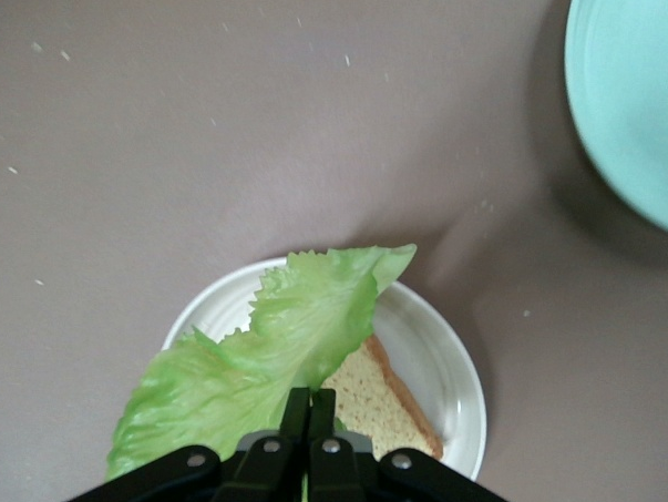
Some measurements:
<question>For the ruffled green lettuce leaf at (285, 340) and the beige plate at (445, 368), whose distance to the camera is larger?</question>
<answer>The beige plate</answer>
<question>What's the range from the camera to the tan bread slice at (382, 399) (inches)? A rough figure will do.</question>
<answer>10 inches</answer>
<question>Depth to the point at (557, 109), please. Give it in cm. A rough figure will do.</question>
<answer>23 centimetres</answer>
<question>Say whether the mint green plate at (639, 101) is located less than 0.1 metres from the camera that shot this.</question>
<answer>No</answer>
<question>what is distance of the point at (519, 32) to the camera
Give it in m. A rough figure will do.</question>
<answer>0.22 metres</answer>
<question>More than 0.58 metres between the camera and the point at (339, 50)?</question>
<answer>No</answer>
